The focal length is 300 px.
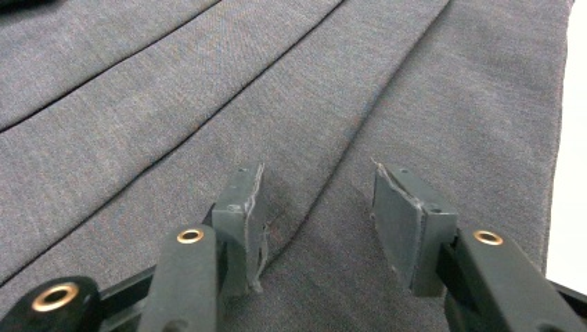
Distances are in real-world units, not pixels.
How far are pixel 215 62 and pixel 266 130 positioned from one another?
1.91 inches

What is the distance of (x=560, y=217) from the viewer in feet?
0.362

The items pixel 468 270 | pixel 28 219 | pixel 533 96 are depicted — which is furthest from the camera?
pixel 533 96

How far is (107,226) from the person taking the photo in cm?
11.3

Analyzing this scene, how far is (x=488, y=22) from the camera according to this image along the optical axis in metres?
0.160

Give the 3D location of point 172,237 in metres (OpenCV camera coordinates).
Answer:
(-0.026, 0.015, 0.065)

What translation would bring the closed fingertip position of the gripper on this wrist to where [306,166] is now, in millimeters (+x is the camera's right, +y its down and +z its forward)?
(-3, -6, 9)

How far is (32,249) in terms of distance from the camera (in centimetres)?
10.9

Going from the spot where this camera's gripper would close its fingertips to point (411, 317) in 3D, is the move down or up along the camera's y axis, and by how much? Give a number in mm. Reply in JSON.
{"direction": "down", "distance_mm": 35}

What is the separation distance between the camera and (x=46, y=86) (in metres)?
0.144

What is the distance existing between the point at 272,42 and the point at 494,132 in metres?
0.112

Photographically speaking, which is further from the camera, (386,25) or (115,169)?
(386,25)

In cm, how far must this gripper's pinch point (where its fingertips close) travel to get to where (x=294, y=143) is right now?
2.3

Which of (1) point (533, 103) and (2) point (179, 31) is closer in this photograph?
(1) point (533, 103)

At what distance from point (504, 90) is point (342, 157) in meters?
0.085

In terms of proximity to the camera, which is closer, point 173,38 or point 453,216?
point 453,216

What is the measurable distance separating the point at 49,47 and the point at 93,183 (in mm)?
92

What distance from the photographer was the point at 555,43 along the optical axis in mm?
151

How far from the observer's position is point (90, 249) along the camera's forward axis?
0.109 metres

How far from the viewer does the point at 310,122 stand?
131 mm

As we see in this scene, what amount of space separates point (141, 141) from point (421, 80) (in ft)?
0.426

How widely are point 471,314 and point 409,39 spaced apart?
0.138 m

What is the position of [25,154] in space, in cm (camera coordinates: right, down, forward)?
(-11.4, -0.5, 12.7)

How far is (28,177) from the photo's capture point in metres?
0.122

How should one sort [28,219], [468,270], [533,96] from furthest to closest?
1. [533,96]
2. [28,219]
3. [468,270]

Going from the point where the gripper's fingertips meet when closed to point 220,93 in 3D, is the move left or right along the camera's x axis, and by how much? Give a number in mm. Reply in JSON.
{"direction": "left", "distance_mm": 42}

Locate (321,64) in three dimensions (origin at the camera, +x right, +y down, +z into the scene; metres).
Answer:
(0.014, -0.050, 0.147)
